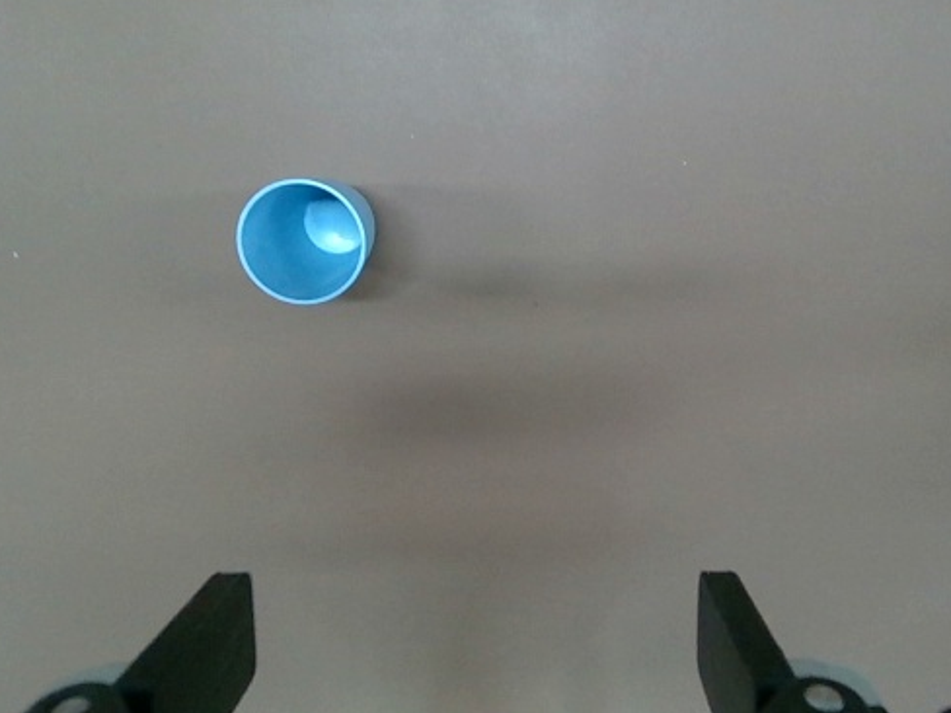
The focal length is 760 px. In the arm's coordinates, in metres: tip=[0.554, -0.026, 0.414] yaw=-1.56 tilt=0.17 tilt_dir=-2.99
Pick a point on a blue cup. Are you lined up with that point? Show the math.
Blue cup: at (306, 234)
Where the gripper would land: (499, 243)
Error right in the picture ≈ -0.143 m
Error up in the picture ≈ 0.011 m
Picture right, in the arm's axes = (cos(yaw), sin(yaw)) = (cos(-1.56), sin(-1.56)) = (0.011, -1.000)
Picture up, in the arm's axes = (-sin(yaw), cos(yaw)) = (1.000, 0.011)
Move = error right × picture right + error up × picture up = -0.143 × (0.011, -1.000) + 0.011 × (1.000, 0.011) = (0.009, 0.143) m
New position = tip + move = (0.554, -0.026) + (0.009, 0.143) = (0.563, 0.117) m
Length of the move = √(0.009² + 0.143²) = 0.143 m
Lined up (within 0.02 m)? 0.143 ≥ 0.02, so no
